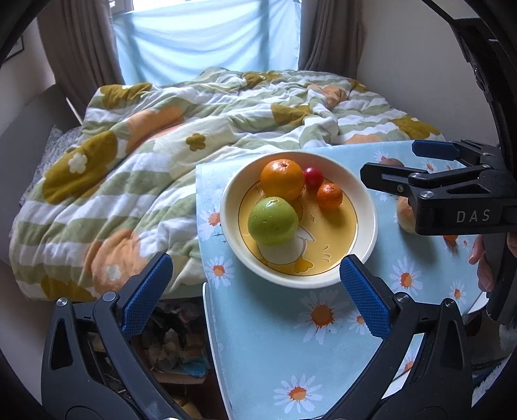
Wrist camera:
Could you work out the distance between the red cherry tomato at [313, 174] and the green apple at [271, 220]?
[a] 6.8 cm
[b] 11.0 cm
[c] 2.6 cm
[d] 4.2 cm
b
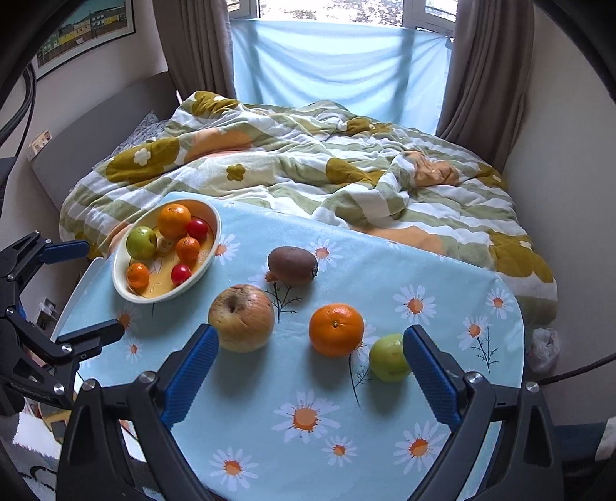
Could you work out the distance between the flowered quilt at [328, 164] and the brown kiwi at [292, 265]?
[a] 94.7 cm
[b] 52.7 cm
b
